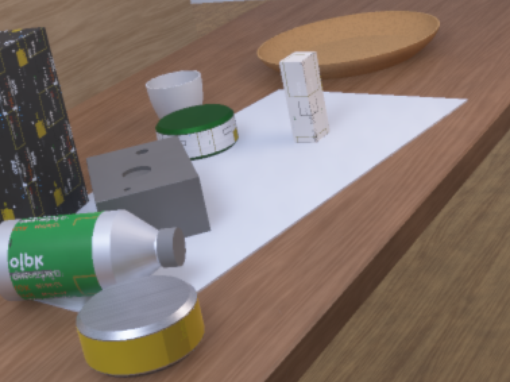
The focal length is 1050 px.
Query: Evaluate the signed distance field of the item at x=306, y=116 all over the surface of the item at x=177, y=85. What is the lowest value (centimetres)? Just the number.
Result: 15
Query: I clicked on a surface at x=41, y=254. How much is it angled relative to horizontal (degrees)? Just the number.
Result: 60
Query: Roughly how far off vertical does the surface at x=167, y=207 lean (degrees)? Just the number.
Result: 0
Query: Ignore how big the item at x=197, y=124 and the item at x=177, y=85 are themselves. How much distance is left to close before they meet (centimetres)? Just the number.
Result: 3
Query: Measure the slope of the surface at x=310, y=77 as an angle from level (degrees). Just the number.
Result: 89
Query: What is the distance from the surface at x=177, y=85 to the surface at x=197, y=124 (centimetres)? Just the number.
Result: 11
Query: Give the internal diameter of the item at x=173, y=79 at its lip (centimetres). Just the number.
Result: 6
